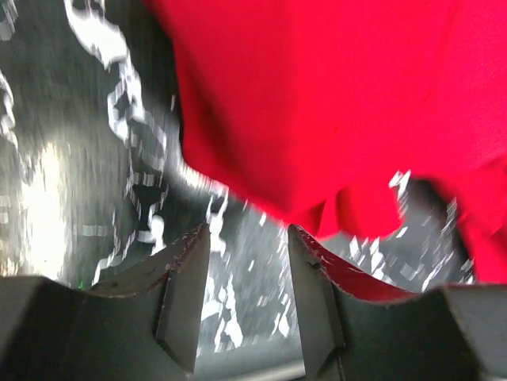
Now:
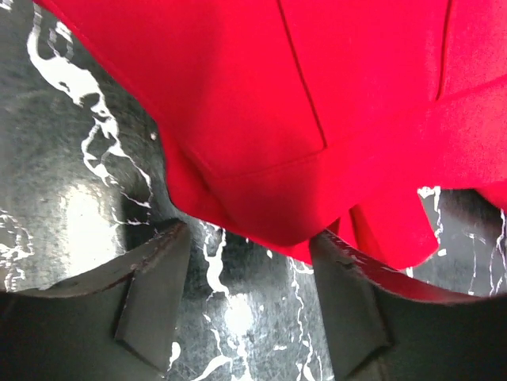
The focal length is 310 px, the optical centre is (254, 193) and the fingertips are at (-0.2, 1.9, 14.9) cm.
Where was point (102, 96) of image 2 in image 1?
[130, 58]
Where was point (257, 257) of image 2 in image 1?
[253, 218]
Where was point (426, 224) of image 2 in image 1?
[393, 208]
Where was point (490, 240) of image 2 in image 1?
[441, 221]
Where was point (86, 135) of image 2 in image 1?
[112, 93]
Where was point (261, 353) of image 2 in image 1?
[247, 304]
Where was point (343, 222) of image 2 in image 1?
[328, 204]
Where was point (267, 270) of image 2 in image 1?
[260, 231]
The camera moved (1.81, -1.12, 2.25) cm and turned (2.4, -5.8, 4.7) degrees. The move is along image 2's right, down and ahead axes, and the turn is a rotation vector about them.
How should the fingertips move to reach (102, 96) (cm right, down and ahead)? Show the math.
In image 1: (130, 58)
Lens distortion: small
With the camera's turn undone = (130, 58) rotated by (-2.4, 5.8, -4.7) degrees = (157, 86)
Shift in x = 157 - 102 = 55 px
Pixels from centre = 157 - 254 = -97 px
Depth = (focal length * move right - pixels from centre * move ahead) / shift = (310 * 1.81 - (-97) * 2.25) / 55 = (561.1 - (-218.25)) / 55 = 779.35 / 55 = 14.2 cm
Right of the camera = (x - centre x) * depth / focal length = (102 - 254) * 14.2 / 310 = -7.0 cm
Down from the camera = (y - centre y) * depth / focal length = (96 - 193) * 14.2 / 310 = -4.4 cm
Offset = (right, down, depth) - fingertips = (-7.0, -4.4, 14.2) - (-0.2, 1.9, 14.9) = (-6.8, -6.3, -0.7) cm
Between the fingers? no
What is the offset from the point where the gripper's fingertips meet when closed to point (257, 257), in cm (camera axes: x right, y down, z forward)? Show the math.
In image 1: (253, 218)
Lens distortion: small
With the camera's turn undone = (253, 218) rotated by (-2.4, 5.8, -4.7) degrees = (287, 230)
Shift in x = 287 - 257 = 30 px
Pixels from centre = 287 - 254 = 33 px
Depth = (focal length * move right - pixels from centre * move ahead) / shift = (310 * 1.81 - 33 * 2.25) / 30 = (561.1 - 74.25) / 30 = 486.85 / 30 = 16.2 cm
Right of the camera = (x - centre x) * depth / focal length = (257 - 254) * 16.2 / 310 = 0.2 cm
Down from the camera = (y - centre y) * depth / focal length = (257 - 193) * 16.2 / 310 = 3.3 cm
Offset = (right, down, depth) - fingertips = (0.2, 3.3, 16.2) - (-0.2, 1.9, 14.9) = (0.4, 1.4, 1.3) cm
Between the fingers? no
